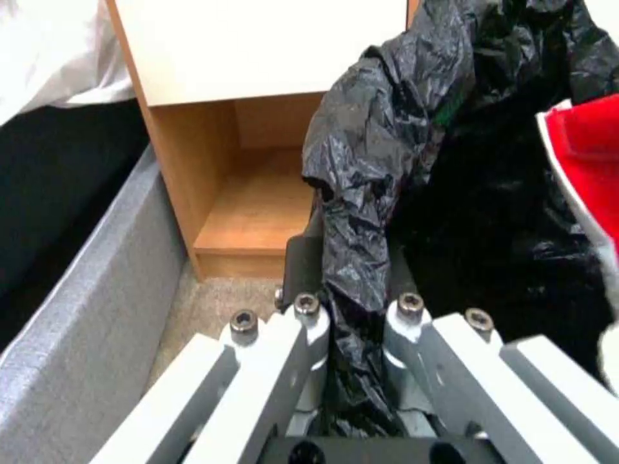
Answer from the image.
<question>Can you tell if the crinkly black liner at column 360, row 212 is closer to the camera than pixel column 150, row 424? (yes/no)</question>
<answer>no</answer>
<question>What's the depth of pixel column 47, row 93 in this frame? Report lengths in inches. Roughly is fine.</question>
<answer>approximately 15 in</answer>
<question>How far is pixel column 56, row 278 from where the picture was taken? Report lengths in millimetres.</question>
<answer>approximately 386 mm</answer>
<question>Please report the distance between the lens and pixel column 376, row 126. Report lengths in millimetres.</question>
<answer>approximately 120 mm</answer>
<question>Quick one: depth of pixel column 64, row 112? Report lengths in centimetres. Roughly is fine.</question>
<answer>approximately 41 cm</answer>
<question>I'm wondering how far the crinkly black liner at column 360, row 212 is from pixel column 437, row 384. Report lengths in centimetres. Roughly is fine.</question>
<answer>approximately 5 cm</answer>
